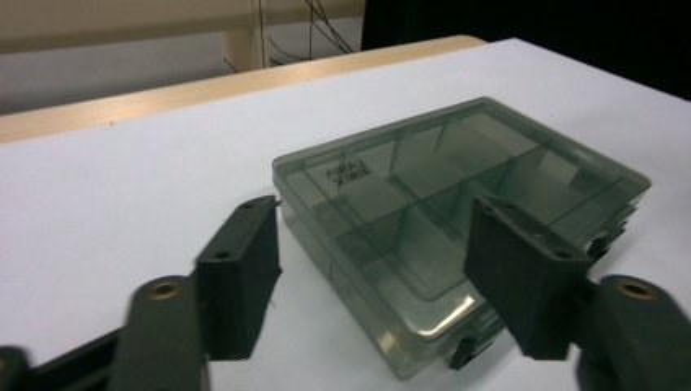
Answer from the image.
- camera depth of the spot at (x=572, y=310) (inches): 2.8
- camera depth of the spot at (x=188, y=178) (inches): 10.3
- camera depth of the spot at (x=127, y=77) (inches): 72.4
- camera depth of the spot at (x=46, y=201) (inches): 9.0
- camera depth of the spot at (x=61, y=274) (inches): 7.5
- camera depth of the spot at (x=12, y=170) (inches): 9.8
